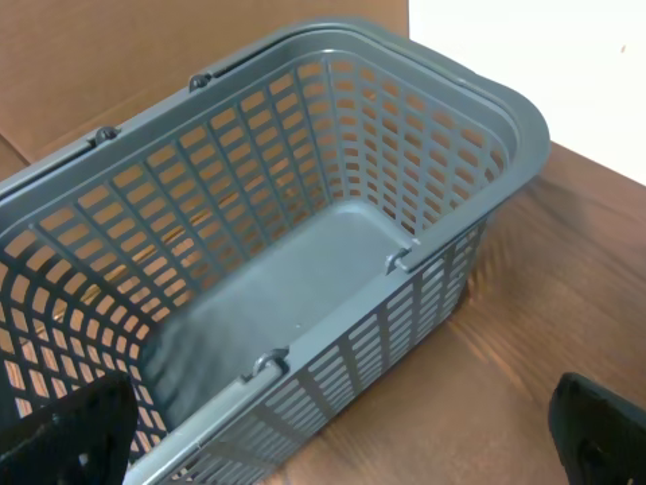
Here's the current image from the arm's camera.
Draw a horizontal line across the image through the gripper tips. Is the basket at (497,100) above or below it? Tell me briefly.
In the image, the basket at (497,100) is above the gripper tips.
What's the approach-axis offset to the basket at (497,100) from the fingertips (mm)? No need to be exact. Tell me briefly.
Something like 281 mm.
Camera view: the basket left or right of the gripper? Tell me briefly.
Easy: right.
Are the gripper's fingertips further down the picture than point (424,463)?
No.
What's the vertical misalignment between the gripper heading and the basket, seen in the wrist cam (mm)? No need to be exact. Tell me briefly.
Just 23 mm up.
